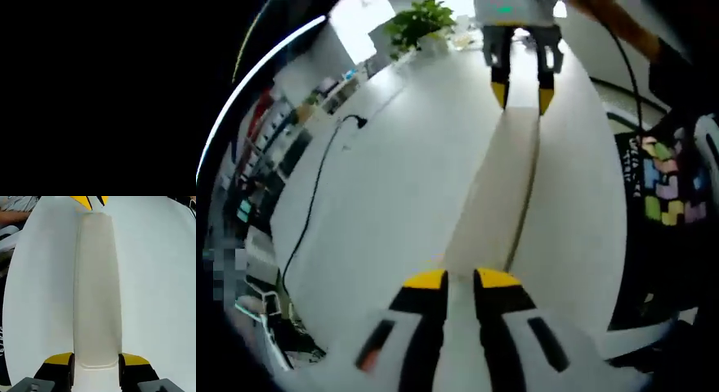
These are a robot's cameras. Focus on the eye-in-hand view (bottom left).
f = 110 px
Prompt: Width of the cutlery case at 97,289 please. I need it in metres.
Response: 0.054 m

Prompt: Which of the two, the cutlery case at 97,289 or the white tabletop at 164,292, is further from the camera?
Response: The white tabletop is further away.

